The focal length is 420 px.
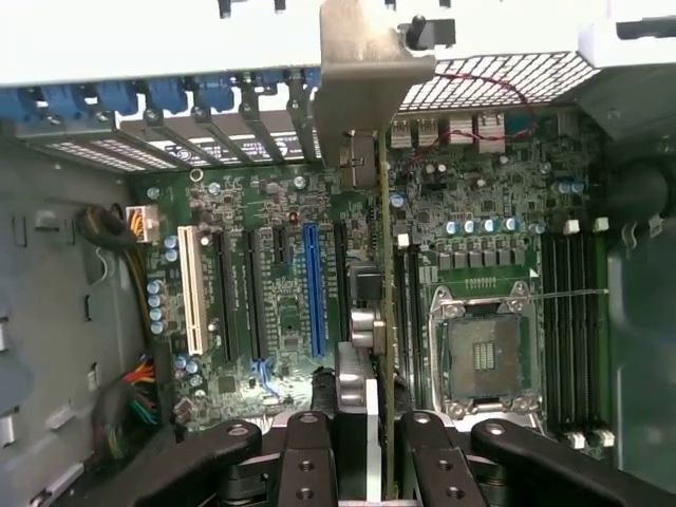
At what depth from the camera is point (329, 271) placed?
0.286 meters

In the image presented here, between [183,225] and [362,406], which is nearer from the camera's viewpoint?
[362,406]

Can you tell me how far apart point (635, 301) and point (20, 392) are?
34.7cm

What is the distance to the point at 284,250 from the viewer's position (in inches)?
11.07

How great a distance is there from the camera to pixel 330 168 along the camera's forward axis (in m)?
0.284

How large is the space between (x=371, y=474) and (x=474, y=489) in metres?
0.042

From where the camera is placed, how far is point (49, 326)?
0.649 feet

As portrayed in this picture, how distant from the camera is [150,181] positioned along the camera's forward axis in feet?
0.929

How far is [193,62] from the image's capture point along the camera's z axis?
0.134 m

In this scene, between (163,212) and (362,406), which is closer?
(362,406)

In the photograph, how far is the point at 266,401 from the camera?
29.1 cm

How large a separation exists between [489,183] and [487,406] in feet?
0.511

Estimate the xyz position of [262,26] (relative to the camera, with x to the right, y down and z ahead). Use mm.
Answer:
(-24, -75, 133)

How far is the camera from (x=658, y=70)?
173 mm

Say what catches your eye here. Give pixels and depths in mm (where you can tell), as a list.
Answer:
- gpu [386,307]
- CPU socket [485,354]: 293 mm

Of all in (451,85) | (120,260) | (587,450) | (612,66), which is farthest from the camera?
(587,450)

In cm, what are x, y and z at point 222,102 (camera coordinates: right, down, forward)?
(-4.6, -6.3, 16.7)

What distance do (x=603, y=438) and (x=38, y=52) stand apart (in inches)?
14.50
